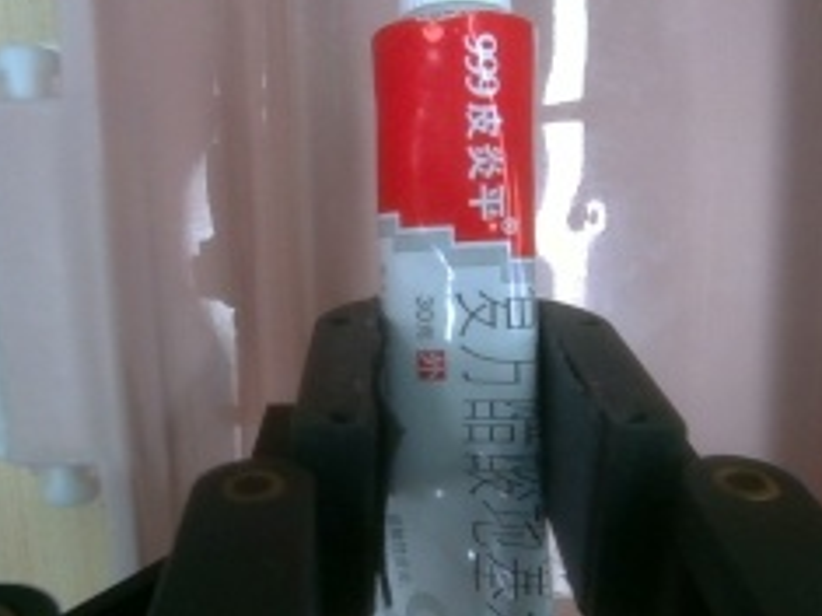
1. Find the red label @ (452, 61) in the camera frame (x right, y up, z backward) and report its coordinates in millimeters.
(7, 25, -76)
